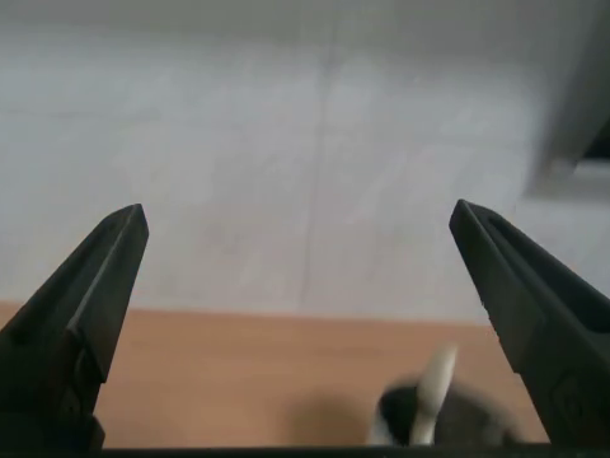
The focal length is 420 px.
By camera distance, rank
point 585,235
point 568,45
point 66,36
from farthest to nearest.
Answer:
point 585,235 → point 568,45 → point 66,36

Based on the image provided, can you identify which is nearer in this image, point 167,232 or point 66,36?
point 66,36

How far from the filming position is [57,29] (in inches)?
25.27

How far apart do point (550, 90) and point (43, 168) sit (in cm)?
95.3

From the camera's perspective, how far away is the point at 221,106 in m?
0.724

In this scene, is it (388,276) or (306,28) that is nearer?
(306,28)

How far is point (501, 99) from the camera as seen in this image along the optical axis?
30.81 inches

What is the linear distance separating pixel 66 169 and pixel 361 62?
1.880 ft

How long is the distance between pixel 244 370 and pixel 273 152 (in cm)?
39.7

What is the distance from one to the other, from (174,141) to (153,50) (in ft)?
0.514

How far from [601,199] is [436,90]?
443mm

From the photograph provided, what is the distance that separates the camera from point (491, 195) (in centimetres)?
85.9

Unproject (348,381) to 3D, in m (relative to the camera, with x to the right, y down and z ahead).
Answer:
(0.073, 0.262, 0.711)

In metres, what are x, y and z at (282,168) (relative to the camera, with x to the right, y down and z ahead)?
(-0.046, -0.115, 0.784)

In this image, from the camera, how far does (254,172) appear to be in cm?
77.9

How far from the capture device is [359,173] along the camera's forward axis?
2.644ft

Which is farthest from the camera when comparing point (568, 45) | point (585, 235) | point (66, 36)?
point (585, 235)

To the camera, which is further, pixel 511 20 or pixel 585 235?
pixel 585 235

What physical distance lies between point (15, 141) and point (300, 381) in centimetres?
66.8

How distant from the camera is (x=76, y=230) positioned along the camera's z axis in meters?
0.778

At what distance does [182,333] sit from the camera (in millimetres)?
758

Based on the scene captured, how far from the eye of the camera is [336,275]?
0.896m

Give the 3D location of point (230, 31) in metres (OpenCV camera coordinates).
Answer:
(-0.126, -0.330, 0.678)
